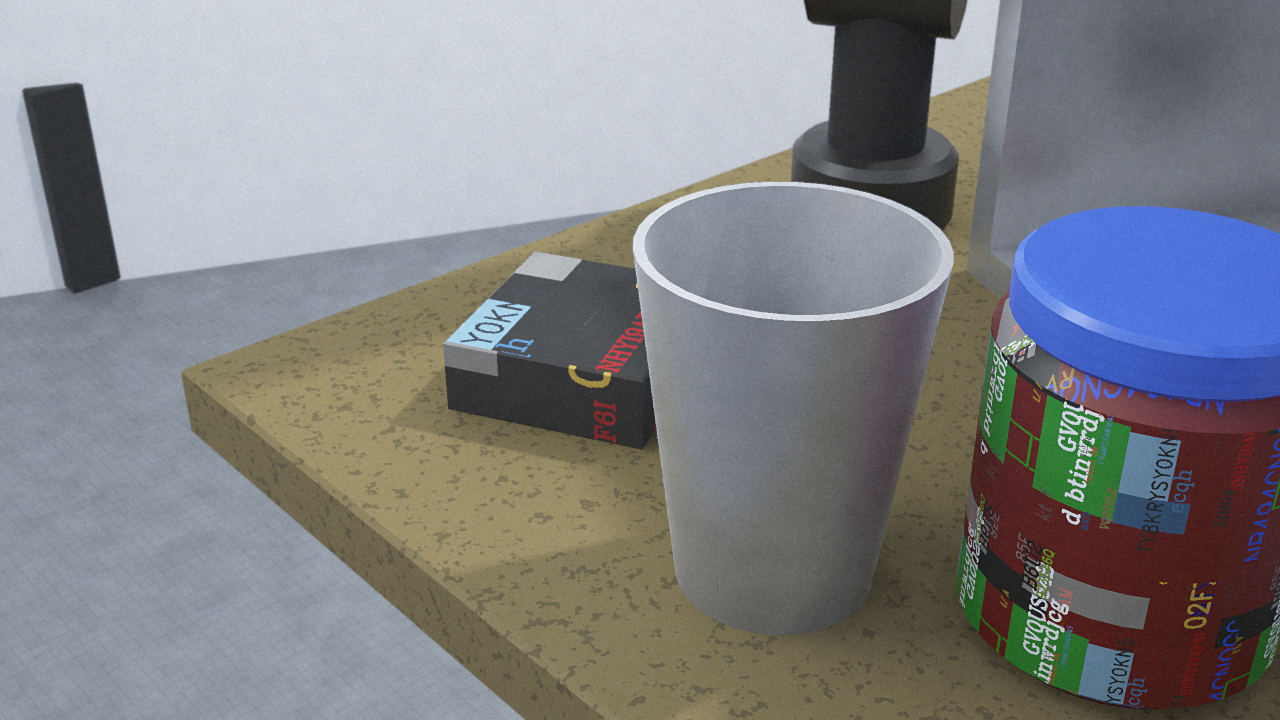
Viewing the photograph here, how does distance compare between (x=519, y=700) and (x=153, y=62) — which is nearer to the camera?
(x=519, y=700)

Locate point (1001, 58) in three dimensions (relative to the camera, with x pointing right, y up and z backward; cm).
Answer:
(13.8, 11.5, -56.2)

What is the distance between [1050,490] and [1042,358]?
0.033 m

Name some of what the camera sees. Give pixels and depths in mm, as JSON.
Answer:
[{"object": "cup", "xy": [784, 389], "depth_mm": 363}, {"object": "box", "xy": [557, 353], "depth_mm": 498}]

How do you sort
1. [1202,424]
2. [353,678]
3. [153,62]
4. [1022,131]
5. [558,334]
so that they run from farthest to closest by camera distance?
[153,62] → [353,678] → [1022,131] → [558,334] → [1202,424]

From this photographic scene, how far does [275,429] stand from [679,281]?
171 millimetres

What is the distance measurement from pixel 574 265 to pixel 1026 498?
231mm

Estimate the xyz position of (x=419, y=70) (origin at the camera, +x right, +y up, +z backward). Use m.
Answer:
(-0.400, 0.525, -2.670)

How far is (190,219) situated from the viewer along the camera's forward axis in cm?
266.2

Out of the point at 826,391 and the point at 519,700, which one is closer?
the point at 826,391

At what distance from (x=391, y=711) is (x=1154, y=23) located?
136.3cm

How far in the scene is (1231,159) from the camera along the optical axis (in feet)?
1.990

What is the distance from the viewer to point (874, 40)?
0.601 metres

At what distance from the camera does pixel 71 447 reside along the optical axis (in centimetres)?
219.8

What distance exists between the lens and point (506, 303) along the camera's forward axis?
1.736ft

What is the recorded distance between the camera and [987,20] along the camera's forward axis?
3017 millimetres

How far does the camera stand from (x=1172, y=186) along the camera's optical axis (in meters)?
0.605

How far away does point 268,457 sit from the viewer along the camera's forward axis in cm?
50.8
